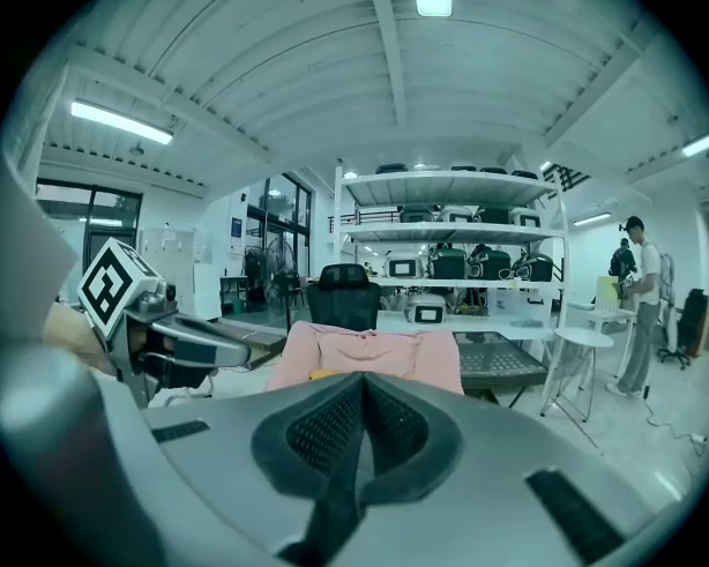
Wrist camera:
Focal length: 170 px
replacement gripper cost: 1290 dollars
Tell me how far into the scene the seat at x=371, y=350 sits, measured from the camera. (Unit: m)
0.62 m
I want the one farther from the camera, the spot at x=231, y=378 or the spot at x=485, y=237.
The spot at x=231, y=378
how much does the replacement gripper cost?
it costs 1290 dollars.
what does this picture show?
a wide fisheye view of a workshop-like room, with a gripper up close, a pink cloth-like item ahead of it and white shelves of equipment behind.
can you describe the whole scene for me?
it's a fisheye view of a bright indoor workspace with a tall white shelving unit full of bulky cases or devices in the middle. there's a pink cloth-like item in front of the gripper, a dark office chair behind it, and a cube with a black and white marker on the left. on the right, someone in a cap and light top is standing near a white table.
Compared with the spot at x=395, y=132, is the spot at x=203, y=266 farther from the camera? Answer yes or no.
Yes
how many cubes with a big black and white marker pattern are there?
just one
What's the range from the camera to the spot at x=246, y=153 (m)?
1.89 m
